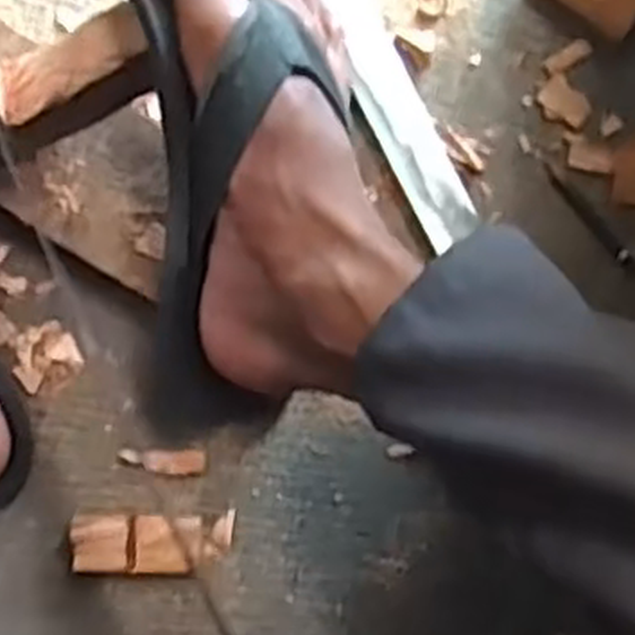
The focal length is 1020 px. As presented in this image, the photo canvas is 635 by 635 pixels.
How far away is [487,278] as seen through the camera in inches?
16.20

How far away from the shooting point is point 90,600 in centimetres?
55.6

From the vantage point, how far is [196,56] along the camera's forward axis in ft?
1.504

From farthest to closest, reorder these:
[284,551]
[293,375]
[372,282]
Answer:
1. [284,551]
2. [293,375]
3. [372,282]

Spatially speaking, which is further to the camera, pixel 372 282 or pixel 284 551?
pixel 284 551

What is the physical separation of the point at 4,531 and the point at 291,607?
156 mm

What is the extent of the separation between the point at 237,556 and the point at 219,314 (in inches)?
5.75

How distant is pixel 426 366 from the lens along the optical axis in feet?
1.354

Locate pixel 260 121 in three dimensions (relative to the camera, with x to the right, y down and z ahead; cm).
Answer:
(-2.4, -8.6, 45.6)

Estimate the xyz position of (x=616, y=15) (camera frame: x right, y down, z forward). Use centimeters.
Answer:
(16.9, -17.1, 56.8)

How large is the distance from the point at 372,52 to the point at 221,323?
194mm

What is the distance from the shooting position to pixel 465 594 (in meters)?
0.549

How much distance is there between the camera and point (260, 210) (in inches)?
18.15

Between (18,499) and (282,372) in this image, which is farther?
(18,499)

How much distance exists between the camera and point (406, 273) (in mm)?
432

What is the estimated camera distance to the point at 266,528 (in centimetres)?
56.0

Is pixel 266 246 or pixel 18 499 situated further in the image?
pixel 18 499

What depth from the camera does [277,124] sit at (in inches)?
17.93

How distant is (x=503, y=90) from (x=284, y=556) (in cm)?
29.0

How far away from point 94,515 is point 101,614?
0.053 metres

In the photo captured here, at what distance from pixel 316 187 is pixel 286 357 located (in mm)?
81

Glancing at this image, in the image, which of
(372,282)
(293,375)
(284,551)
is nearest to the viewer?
(372,282)

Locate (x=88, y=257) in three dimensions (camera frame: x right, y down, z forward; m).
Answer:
(-0.117, -0.031, 0.550)
